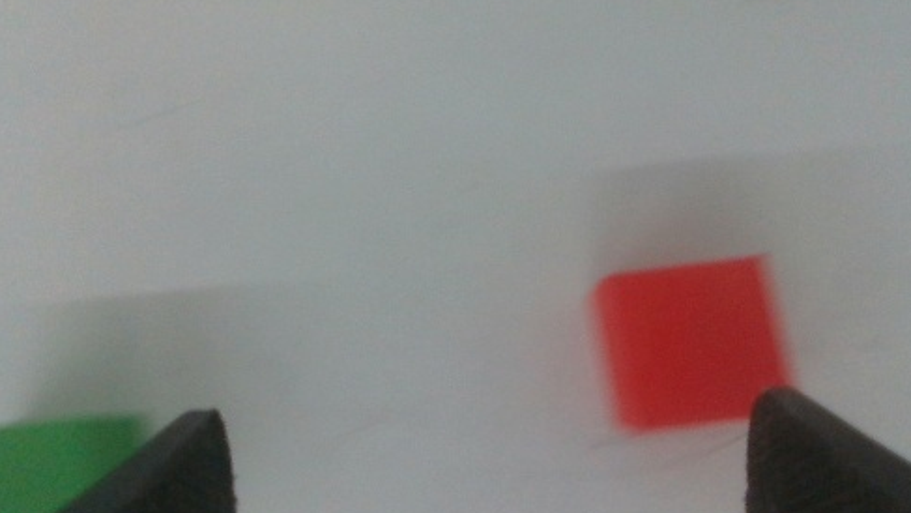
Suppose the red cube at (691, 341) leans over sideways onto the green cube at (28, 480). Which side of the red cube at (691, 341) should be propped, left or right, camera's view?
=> Left.
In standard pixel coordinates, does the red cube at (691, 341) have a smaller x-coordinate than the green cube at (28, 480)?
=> No.
